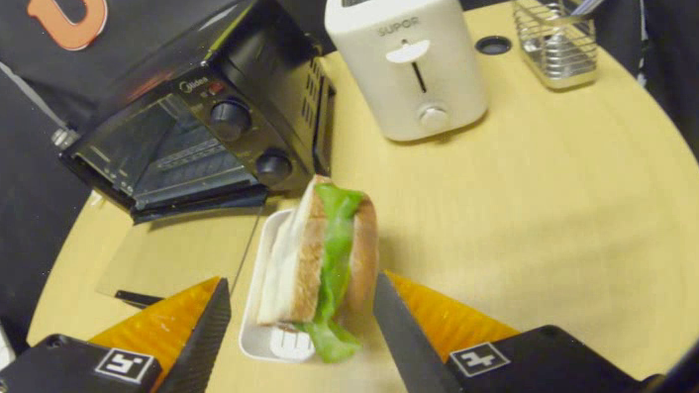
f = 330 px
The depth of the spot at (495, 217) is 26.5 centimetres.
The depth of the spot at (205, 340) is 10.0 centimetres.
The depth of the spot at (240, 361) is 26.4 centimetres.
